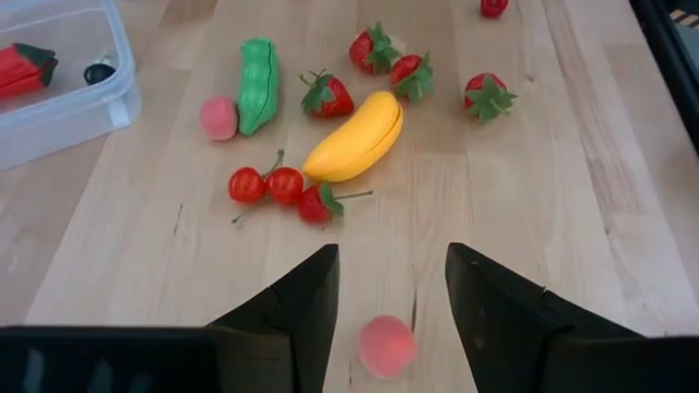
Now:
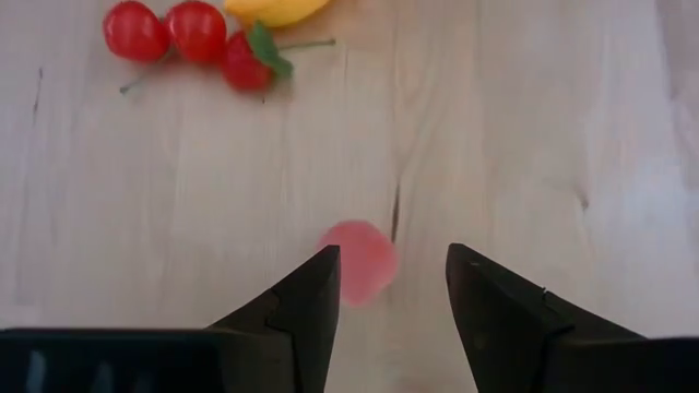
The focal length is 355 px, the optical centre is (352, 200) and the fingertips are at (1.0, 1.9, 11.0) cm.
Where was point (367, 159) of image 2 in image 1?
[393, 271]
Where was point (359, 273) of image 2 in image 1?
[388, 353]
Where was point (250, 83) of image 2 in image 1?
[316, 218]
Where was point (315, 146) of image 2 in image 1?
[357, 261]
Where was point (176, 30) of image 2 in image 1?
[273, 185]
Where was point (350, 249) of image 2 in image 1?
[380, 335]
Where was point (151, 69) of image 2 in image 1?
[252, 209]
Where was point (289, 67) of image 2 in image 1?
[341, 207]
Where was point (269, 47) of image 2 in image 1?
[329, 194]
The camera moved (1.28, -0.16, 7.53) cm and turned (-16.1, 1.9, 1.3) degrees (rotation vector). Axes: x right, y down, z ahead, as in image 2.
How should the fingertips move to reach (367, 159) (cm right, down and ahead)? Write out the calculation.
Same point in image 1: (393, 271)
Lens distortion: small
Corrected for the turn = (393, 271) rotated by (16.1, -1.9, -1.3) degrees = (381, 169)
Disparity in x = 381 − 367 = 14 px
Pixels from centre = 381 − 352 = 29 px
Depth = (focal length × move right − pixels from centre × move ahead) / disparity = (355 × 1.28 − 29 × 7.53) / 14 = (454.4 − 218.37) / 14 = 236.03 / 14 = 16.9 cm
Right of the camera = (x − centre x) × depth / focal length = (367 − 352) × 16.9 / 355 = 0.7 cm
Down from the camera = (y − centre y) × depth / focal length = (159 − 200) × 16.9 / 355 = -2.0 cm
Offset = (right, down, depth) − fingertips = (0.7, -2.0, 16.9) − (1.0, 1.9, 11.0) = (-0.3, -3.9, 5.9) cm
Between the fingers? no
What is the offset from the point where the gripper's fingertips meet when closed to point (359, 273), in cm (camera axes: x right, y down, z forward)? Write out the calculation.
Same point in image 1: (388, 353)
Lens distortion: small
Corrected for the turn = (388, 353) rotated by (16.1, -1.9, -1.3) degrees = (376, 244)
Disparity in y = 244 − 273 = -29 px
Pixels from centre = 244 − 200 = 44 px
Depth = (focal length × move down − pixels from centre × move ahead) / disparity = (355 × (-0.16) − 44 × 7.53) / (-29) = (-56.8 − 331.32) / (-29) = -388.12 / (-29) = 13.4 cm
Right of the camera = (x − centre x) × depth / focal length = (359 − 352) × 13.4 / 355 = 0.3 cm
Down from the camera = (y − centre y) × depth / focal length = (273 − 200) × 13.4 / 355 = 2.8 cm
Offset = (right, down, depth) − fingertips = (0.3, 2.8, 13.4) − (1.0, 1.9, 11.0) = (-0.7, 0.9, 2.4) cm
Between the fingers? no
